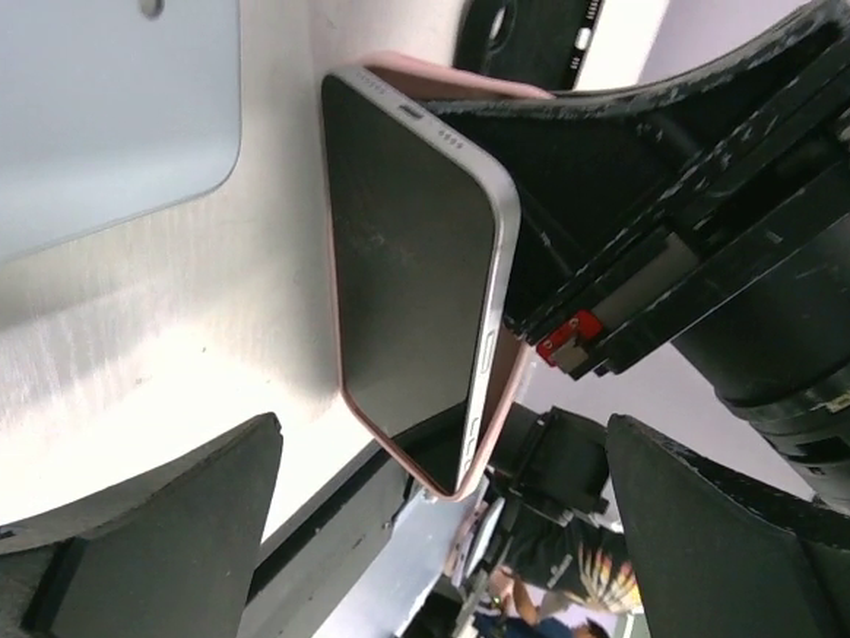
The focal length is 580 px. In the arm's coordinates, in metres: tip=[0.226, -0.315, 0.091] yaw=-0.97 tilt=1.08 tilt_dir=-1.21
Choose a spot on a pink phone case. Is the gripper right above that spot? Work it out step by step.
Pink phone case: pixel (418, 79)
Going straight down, the gripper lands at: (216, 308)
Offset right in the image ≈ 0.076 m
Offset up in the image ≈ 0.035 m
Image right, in the arm's axes = (cos(yaw), sin(yaw)) = (cos(-0.97), sin(-0.97)) = (0.565, -0.825)
Image up, in the arm's axes = (-sin(yaw), cos(yaw)) = (0.825, 0.565)
Move = offset right · image right + offset up · image up = 0.076 · (0.565, -0.825) + 0.035 · (0.825, 0.565) = (0.072, -0.043) m
Target = tip + move = (0.226, -0.315) + (0.072, -0.043) = (0.298, -0.358) m
Distance to move = √(0.072² + (-0.043)²) = 0.084 m
Lined up (within 0.02 m)? 0.084 ≥ 0.02, so no
